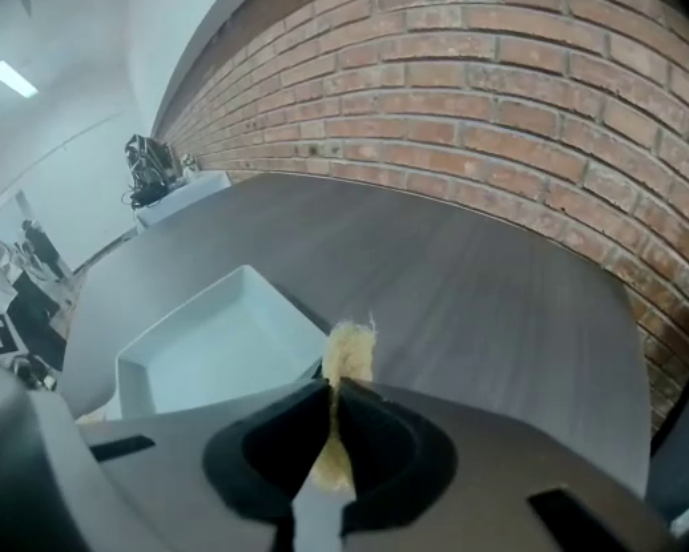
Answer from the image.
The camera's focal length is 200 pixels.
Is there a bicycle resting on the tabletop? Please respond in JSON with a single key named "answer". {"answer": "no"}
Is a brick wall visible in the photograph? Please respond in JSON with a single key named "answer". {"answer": "yes"}
How far away from the viewer does the spot at x=217, y=346 sit (centimeters)? 19.2 cm.
From this vantage point, how far off is pixel x=519, y=234 (centimeters)? 31.3 cm.
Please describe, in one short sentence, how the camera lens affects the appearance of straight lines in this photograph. The wide-angle lens makes straight lines, such as the rows of the wall, appear visibly curved.
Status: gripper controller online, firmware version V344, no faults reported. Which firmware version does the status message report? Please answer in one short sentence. The status message reports firmware version V344.
